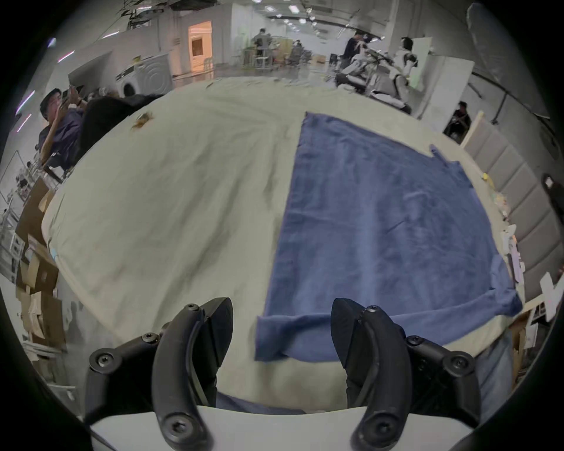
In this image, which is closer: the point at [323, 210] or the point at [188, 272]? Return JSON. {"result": "point at [188, 272]"}
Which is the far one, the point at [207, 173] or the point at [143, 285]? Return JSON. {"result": "point at [207, 173]"}
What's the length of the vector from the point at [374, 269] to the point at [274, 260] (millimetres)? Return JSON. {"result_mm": 107}
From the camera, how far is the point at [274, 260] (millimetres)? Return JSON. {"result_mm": 159}
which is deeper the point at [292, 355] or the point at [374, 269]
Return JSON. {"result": "point at [374, 269]"}
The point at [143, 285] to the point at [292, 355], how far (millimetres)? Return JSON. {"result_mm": 163}
